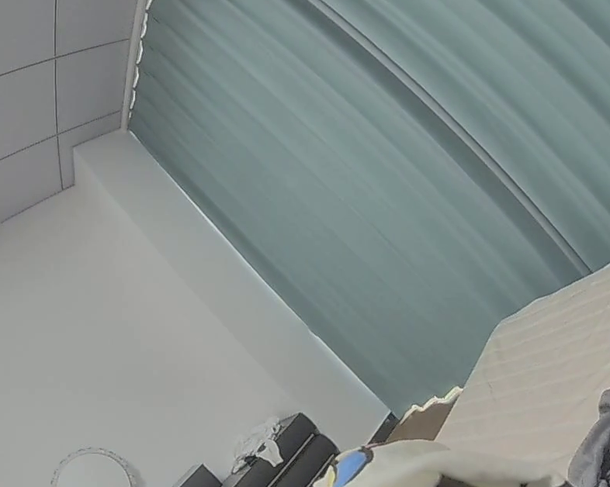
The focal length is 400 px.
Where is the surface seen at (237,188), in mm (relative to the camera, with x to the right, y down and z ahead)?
(-408, -335, 2438)

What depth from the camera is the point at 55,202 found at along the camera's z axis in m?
2.783

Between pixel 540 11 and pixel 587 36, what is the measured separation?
0.547ft

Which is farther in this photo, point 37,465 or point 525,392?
point 37,465

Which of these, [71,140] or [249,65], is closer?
[249,65]

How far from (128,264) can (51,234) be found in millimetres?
625

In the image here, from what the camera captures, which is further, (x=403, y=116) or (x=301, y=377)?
(x=301, y=377)

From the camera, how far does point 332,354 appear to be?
2.616 meters

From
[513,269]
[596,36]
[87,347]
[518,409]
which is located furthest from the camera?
[87,347]

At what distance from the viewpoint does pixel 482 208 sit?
1512mm

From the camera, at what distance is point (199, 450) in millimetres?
2267

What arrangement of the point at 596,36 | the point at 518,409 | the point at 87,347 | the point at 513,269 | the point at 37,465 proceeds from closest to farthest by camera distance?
the point at 518,409
the point at 596,36
the point at 513,269
the point at 37,465
the point at 87,347

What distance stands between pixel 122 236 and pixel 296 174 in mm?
1435

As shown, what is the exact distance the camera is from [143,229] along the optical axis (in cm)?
258.6

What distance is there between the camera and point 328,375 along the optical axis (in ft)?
8.258

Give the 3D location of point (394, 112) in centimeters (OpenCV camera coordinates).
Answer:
(35.7, -53.2, 157.5)

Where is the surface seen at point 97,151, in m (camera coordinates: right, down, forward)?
(-1.509, -0.687, 2.743)

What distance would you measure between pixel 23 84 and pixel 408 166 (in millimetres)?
2127

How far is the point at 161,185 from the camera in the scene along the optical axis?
2.791 meters

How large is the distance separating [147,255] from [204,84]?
117.0cm

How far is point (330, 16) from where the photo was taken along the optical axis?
1534mm

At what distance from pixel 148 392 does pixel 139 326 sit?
17.79 inches

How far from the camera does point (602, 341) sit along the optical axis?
77.9cm
